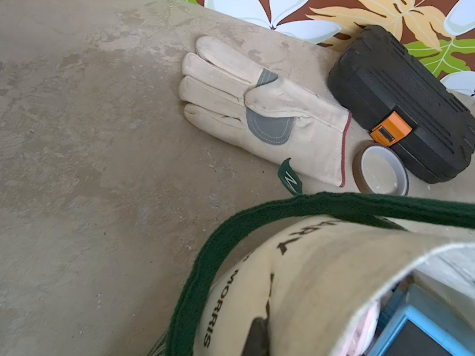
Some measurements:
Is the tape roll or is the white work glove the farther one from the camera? The tape roll.
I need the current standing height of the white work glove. 20 millimetres.
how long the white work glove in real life 240 millimetres.
